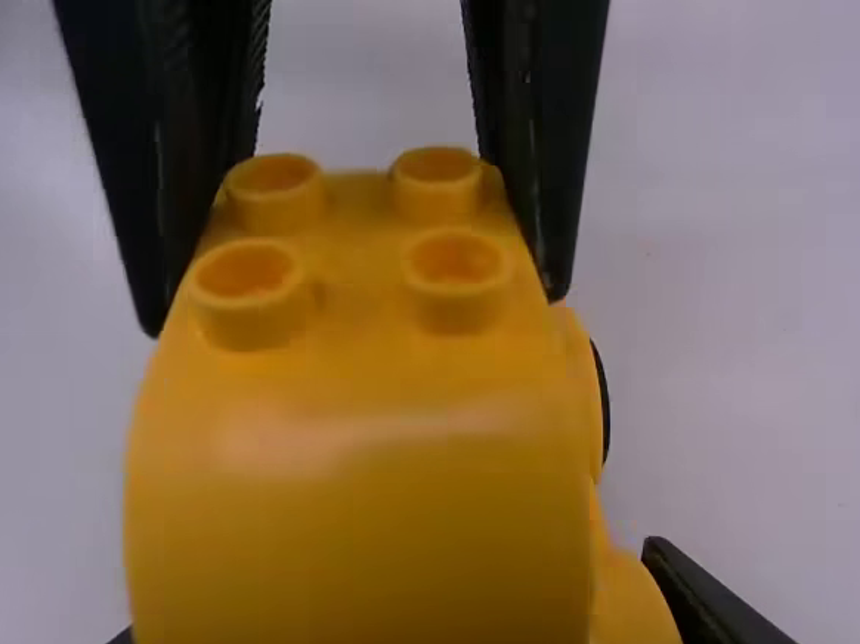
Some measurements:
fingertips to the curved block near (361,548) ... 57 mm
